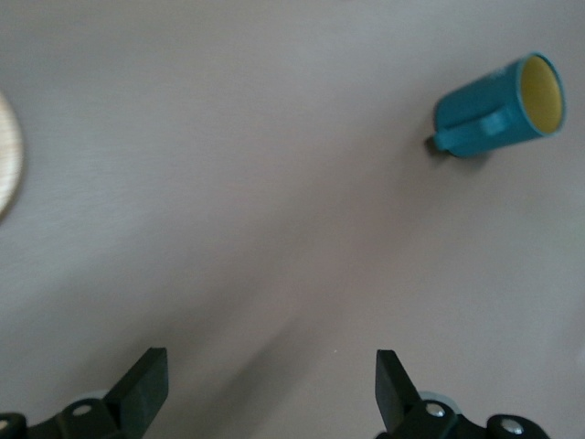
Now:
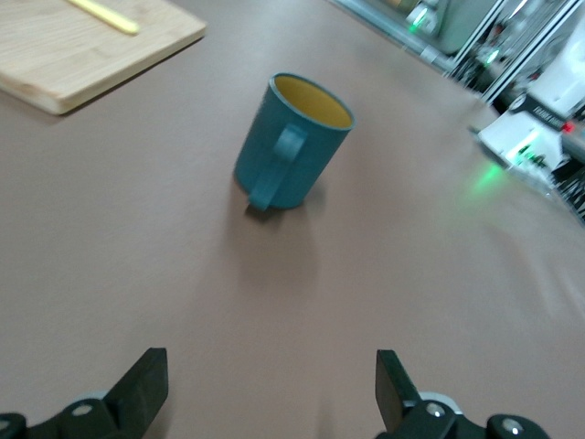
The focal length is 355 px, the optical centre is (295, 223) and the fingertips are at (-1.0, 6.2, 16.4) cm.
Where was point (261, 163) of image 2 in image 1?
[464, 117]
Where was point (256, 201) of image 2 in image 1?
[438, 140]
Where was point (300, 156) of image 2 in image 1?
[496, 135]
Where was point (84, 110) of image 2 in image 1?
out of view
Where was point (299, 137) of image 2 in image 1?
[506, 122]
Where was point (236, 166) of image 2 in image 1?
[440, 101]
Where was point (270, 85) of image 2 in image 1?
[519, 61]
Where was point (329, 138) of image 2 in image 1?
[526, 135]
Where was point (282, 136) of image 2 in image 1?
[494, 115]
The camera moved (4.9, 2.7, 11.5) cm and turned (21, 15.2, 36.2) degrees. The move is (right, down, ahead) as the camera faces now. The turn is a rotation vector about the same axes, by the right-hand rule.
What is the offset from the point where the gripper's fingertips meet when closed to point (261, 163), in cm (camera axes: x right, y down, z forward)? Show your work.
In image 1: (464, 117)
Lens distortion: small
Corrected for the turn = (464, 117) rotated by (-21, -15.2, -36.2) degrees = (313, 204)
Parallax in x = 313 - 261 = 52 px
Pixels from centre = 313 - 295 = 18 px
Depth = (focal length * move right - pixels from centre * move ahead) / parallax = (355 * 4.9 - 18 * 11.5) / 52 = (1739.5 - 207) / 52 = 1532.5 / 52 = 29.5 cm
Right of the camera = (x - centre x) * depth / focal length = (261 - 295) * 29.5 / 355 = -2.8 cm
Down from the camera = (y - centre y) * depth / focal length = (163 - 223) * 29.5 / 355 = -5.0 cm
Offset = (right, down, depth) - fingertips = (-2.8, -5.0, 29.5) - (-1.0, 6.2, 16.4) = (-1.8, -11.2, 13.1) cm
Between the fingers? no
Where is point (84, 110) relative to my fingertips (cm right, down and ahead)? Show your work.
In image 1: out of view, so can't triangulate
Depth: about 30.0 cm
Right of the camera: about -18.0 cm
Down from the camera: about -9.7 cm
Offset = (right, down, depth) - fingertips = (-18.0, -9.7, 30.0) - (-1.0, 6.2, 16.4) = (-17.0, -15.9, 13.6) cm
Between the fingers? no
